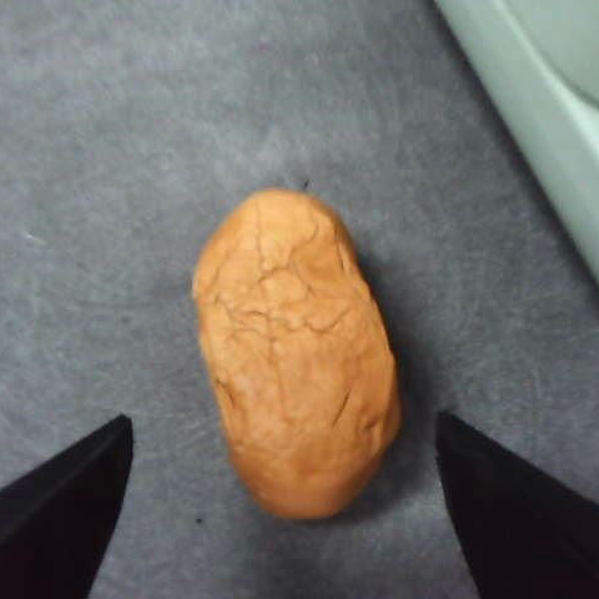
1. how long is the thing, the orange-brown crusty oval potato
No need to be exact.
88mm
2. I'm curious how wide the orange-brown crusty oval potato is. No need to be exact.
46mm
3. Estimate the distance that separates the grey desk at (61, 189) and the orange-brown crusty oval potato at (295, 350). No need to be exact.
124mm
